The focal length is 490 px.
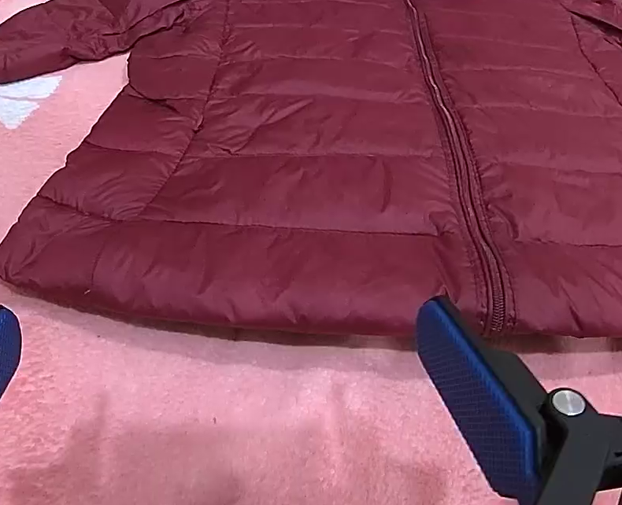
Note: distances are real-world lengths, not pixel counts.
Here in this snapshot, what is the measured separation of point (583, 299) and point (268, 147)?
206 mm

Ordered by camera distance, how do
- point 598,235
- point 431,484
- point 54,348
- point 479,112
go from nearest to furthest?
point 431,484 → point 54,348 → point 598,235 → point 479,112

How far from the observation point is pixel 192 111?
32.7cm

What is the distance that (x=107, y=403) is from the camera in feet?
0.693

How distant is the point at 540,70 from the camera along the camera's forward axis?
371 millimetres

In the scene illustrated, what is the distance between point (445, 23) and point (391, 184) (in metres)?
0.258

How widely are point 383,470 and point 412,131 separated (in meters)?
0.205

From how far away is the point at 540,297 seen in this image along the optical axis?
0.213m

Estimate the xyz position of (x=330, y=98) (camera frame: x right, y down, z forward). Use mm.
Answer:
(15, -107, 331)

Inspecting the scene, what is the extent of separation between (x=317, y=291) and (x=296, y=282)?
0.035 ft

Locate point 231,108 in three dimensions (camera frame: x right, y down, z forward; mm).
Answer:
(-55, -101, 327)

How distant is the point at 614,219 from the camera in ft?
0.855

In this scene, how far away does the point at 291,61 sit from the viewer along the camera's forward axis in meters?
0.364

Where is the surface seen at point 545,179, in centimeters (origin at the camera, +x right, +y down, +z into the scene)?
(14.8, -3.8, 27.7)

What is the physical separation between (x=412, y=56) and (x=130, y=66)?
0.793 ft

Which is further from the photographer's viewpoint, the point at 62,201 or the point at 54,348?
the point at 62,201

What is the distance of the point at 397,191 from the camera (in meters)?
0.262

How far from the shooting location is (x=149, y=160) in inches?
11.45

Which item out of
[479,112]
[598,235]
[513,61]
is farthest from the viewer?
[513,61]

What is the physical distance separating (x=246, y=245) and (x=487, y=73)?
0.856ft

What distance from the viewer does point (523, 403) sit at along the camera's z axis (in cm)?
8.0

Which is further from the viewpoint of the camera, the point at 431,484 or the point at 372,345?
the point at 372,345

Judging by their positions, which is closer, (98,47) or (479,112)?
(479,112)
